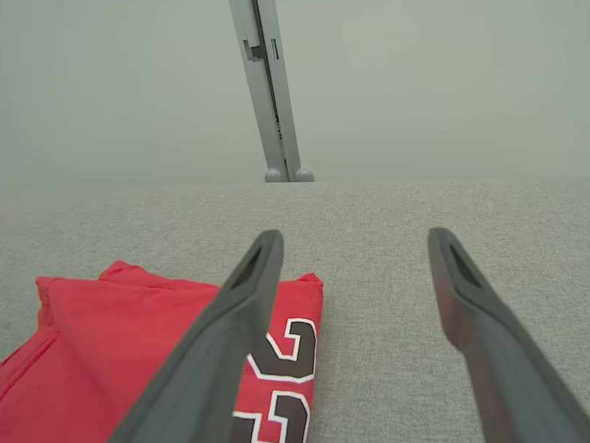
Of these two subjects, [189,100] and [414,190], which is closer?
[414,190]

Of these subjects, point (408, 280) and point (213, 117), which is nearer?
point (408, 280)

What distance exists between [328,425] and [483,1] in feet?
2.126

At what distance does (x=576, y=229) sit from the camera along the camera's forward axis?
32.1cm

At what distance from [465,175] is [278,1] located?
0.484m

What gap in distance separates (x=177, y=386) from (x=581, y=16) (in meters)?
0.760

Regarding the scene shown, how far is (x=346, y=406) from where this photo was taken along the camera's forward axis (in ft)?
0.734

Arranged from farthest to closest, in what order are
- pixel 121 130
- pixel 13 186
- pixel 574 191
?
pixel 13 186 > pixel 121 130 > pixel 574 191

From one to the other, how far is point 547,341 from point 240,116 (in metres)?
0.673

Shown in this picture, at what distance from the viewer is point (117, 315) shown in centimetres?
27.1

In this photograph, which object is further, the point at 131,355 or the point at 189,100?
the point at 189,100

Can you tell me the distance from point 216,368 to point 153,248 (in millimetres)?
342

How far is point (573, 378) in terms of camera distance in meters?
0.209

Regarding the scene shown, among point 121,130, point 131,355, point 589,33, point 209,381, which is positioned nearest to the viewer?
point 209,381

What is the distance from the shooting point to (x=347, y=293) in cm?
29.5

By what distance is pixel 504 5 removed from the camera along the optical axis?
546 mm

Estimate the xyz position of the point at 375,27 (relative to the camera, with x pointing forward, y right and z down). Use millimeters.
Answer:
(611, 139, -335)

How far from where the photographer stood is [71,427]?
8.93 inches

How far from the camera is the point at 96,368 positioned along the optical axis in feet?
0.780

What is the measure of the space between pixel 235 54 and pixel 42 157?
56.3 cm

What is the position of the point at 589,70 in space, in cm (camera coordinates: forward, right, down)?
(56.7, 51.1, -26.3)

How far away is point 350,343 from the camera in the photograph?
0.257 meters

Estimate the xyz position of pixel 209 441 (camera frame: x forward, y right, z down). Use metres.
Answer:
(0.064, -0.014, 0.037)
